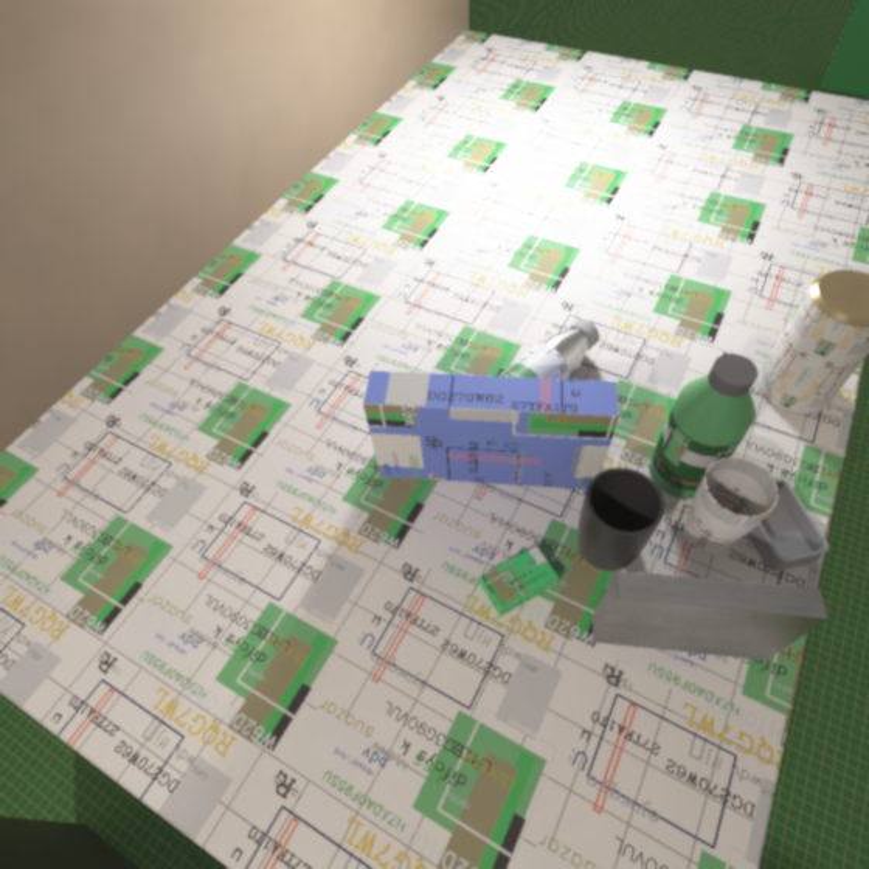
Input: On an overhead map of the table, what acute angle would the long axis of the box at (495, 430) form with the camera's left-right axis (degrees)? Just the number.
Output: 6
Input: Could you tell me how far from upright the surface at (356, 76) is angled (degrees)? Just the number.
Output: 0
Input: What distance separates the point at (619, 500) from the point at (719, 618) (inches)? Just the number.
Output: 5.0
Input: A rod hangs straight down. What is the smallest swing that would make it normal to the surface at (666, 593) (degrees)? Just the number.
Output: 1
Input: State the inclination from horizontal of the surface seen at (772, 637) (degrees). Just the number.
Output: 90
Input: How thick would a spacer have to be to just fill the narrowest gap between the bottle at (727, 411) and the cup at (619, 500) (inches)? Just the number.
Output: 1.8
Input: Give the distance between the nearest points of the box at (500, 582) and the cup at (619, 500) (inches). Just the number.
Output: 1.2
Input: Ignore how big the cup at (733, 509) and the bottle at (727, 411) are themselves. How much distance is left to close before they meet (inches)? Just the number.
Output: 0.3
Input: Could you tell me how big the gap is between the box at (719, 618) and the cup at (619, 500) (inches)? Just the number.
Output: 1.4
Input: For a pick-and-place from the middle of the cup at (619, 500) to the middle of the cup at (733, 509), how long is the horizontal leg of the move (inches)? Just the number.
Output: 3.3
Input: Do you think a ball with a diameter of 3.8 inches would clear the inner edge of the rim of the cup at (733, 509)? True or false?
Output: False
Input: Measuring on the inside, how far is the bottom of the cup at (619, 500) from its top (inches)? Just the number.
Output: 2.8
